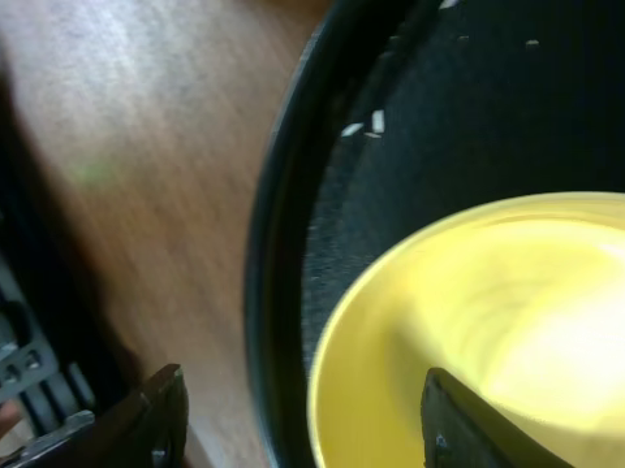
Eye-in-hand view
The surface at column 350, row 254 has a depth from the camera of 15.7 cm.
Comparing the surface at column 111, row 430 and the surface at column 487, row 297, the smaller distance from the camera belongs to the surface at column 111, row 430.
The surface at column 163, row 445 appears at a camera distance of 8.1 cm.
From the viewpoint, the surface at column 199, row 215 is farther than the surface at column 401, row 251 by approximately 7.5 cm.
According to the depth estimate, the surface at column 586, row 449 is 14.1 cm from the camera.
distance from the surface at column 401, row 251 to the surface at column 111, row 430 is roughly 7.2 cm
